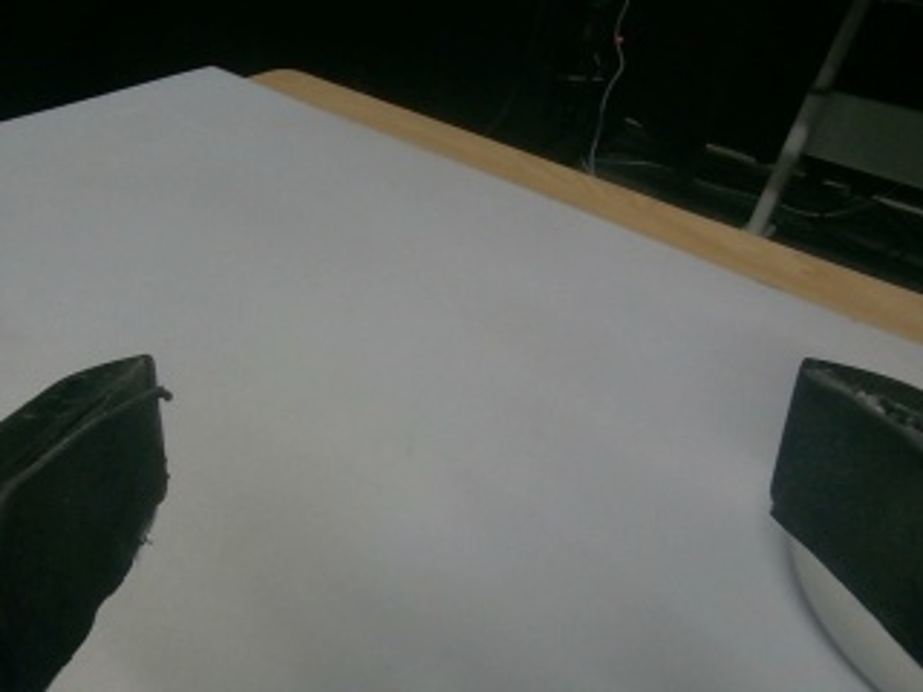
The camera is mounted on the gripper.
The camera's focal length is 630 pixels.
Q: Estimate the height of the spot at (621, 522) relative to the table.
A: about 0.000 meters
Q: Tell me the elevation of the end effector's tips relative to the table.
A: about 0.137 meters
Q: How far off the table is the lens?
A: about 0.215 meters
